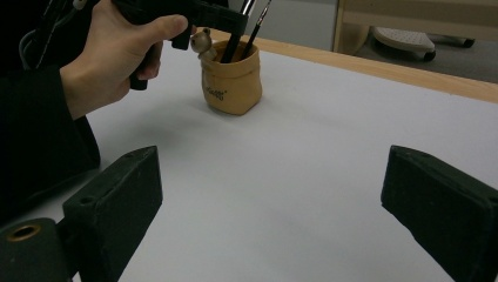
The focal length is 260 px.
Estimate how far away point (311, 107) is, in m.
0.346
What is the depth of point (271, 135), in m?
0.310
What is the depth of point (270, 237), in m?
0.214
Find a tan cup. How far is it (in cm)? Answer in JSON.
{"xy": [233, 88], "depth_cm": 32.0}
